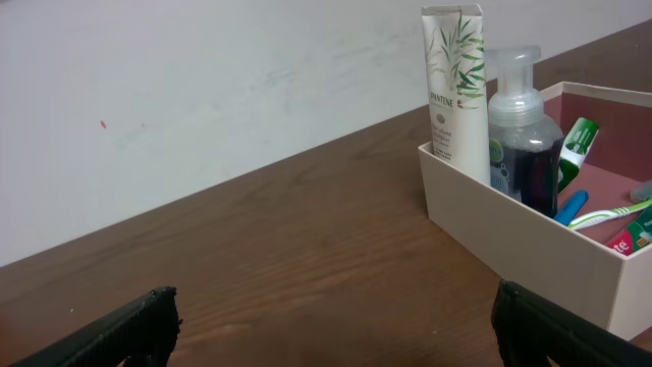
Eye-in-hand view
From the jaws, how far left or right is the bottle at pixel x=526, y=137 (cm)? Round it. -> Right: 16 cm
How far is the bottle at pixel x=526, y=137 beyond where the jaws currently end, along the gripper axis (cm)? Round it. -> 19 cm
